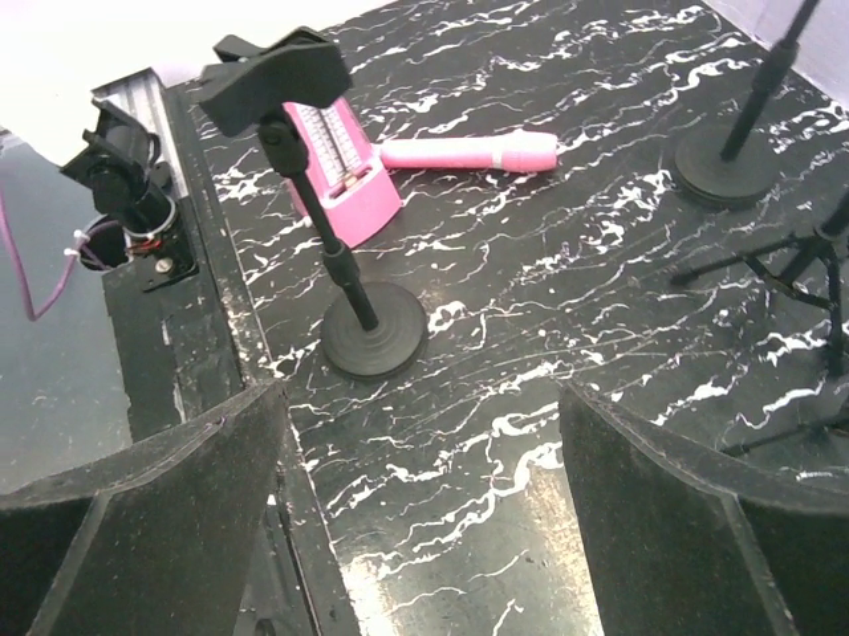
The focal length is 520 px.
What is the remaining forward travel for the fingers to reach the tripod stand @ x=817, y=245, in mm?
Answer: Around 236 mm.
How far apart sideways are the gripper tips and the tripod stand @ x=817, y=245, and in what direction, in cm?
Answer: Right: 31.8 cm.
